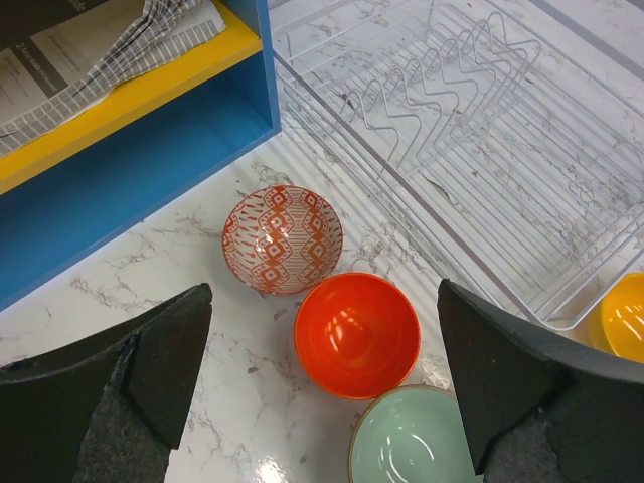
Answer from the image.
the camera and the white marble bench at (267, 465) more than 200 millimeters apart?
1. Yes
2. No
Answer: 1
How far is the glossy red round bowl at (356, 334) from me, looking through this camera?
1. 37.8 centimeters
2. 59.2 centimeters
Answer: 1
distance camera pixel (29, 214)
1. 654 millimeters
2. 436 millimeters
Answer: 2
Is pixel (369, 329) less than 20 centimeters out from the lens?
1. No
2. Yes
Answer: 1
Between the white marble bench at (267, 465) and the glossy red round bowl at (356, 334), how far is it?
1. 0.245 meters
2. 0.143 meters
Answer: 2
